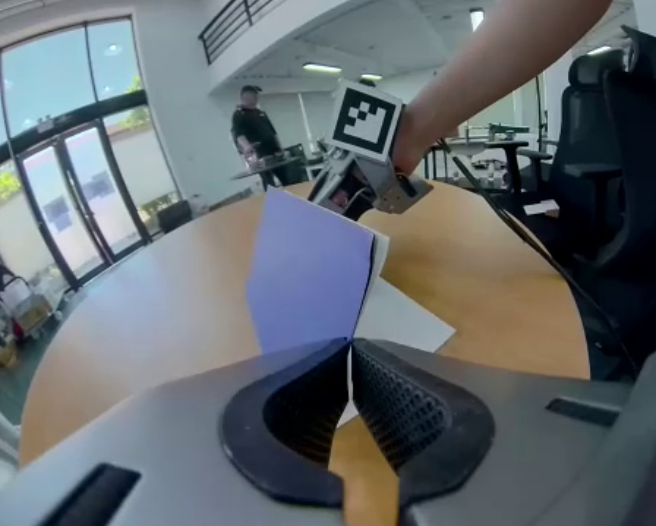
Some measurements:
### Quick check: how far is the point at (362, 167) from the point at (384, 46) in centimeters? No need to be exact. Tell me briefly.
I'd say 546 centimeters.

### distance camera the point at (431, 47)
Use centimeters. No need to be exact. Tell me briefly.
It's 325 centimeters away.

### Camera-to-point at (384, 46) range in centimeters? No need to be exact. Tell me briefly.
It's roughly 325 centimeters from the lens.

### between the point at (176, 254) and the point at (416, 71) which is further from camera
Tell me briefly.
It would be the point at (416, 71).

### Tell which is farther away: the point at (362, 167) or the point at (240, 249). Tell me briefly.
The point at (240, 249) sits farther back.

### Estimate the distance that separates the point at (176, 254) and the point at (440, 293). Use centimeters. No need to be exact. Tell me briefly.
It's about 61 centimeters.

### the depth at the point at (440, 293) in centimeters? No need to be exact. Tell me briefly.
22 centimeters, roughly.

